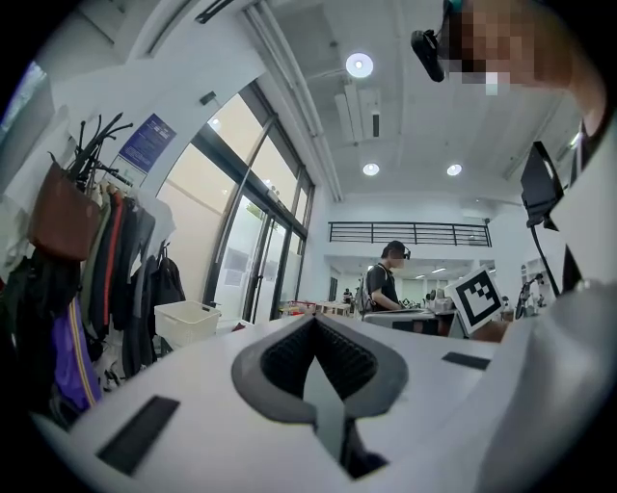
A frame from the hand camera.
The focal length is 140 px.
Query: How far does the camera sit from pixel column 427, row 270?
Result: 4.69 m
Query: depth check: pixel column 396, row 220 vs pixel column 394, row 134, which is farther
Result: Pixel column 396, row 220
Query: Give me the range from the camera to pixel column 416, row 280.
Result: 5.23 m
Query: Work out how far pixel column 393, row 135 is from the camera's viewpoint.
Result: 3.21 m
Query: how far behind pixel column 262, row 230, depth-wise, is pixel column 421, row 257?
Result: 1.50 m
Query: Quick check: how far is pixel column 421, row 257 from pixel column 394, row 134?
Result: 3.83 m
